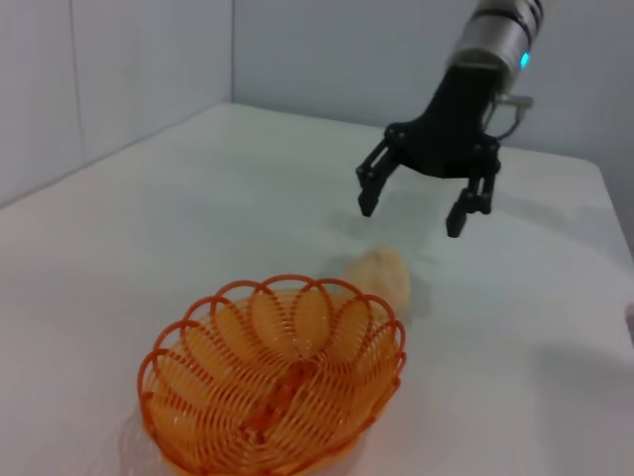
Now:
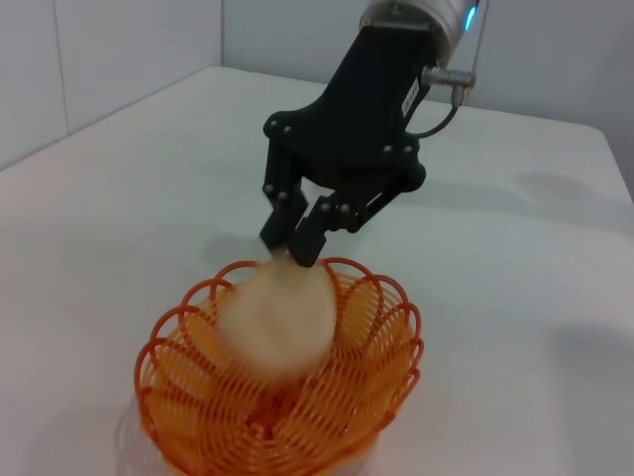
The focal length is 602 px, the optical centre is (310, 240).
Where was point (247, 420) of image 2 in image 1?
[240, 426]
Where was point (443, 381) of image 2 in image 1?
[428, 395]
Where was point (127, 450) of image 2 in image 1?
[129, 453]
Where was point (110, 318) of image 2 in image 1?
[118, 334]
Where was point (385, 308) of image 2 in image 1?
[374, 326]
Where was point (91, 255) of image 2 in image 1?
[102, 276]
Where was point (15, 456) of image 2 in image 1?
[27, 457]
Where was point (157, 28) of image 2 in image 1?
[170, 67]
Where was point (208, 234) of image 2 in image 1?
[212, 258]
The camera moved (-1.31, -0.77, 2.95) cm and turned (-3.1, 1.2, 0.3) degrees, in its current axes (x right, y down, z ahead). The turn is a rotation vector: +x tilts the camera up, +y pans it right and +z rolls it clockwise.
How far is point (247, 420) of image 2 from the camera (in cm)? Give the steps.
In image 1: (240, 426)
Lens distortion: small
Without the rotation = (240, 426) rotated by (3.1, -1.2, -0.3) degrees = (229, 392)
Parallax in y = 392 - 420 = -28 px
Pixels from centre = 392 - 240 = 152 px
Depth = (focal length · move down - pixels from centre · move ahead) / parallax = (602 · (-0.77) - 152 · 2.95) / (-28) = (-463.54 - 448.4) / (-28) = -911.94 / (-28) = 32.6 cm
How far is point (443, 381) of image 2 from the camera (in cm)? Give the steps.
In image 1: (428, 395)
Lens distortion: small
Without the rotation = (428, 395) rotated by (3.1, -1.2, -0.3) degrees = (414, 360)
Parallax in x = 414 - 443 = -29 px
Pixels from centre = 414 - 310 = 104 px
Depth = (focal length · move right - pixels from centre · move ahead) / parallax = (602 · (-1.31) - 104 · 2.95) / (-29) = (-788.62 - 306.8) / (-29) = -1095.42 / (-29) = 37.8 cm
